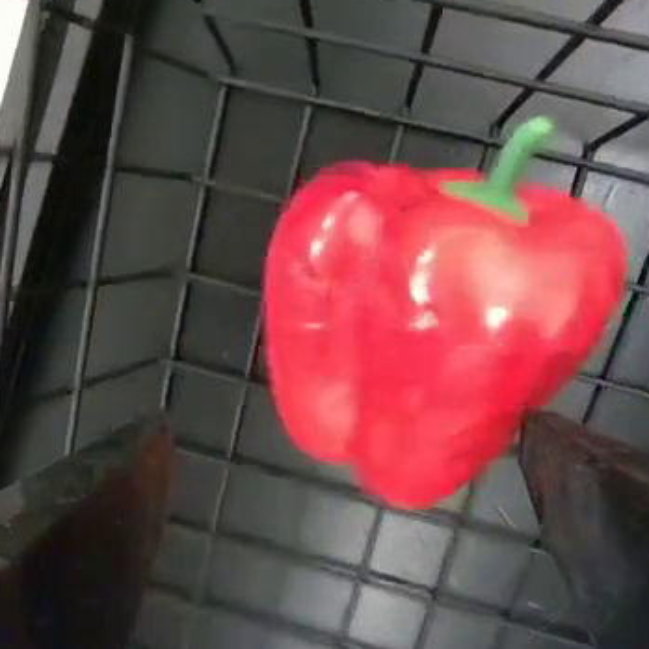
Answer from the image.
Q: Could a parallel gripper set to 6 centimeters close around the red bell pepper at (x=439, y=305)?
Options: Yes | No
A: No
